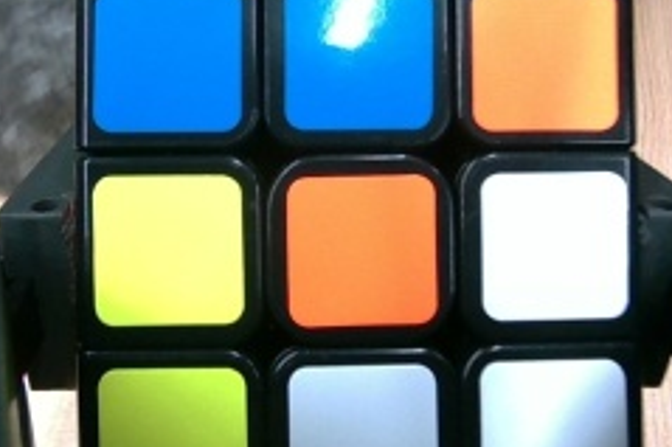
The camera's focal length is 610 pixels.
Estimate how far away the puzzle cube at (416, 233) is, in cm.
7.0
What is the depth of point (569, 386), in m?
0.069
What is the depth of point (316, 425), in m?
0.070
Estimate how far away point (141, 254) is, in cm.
7.0
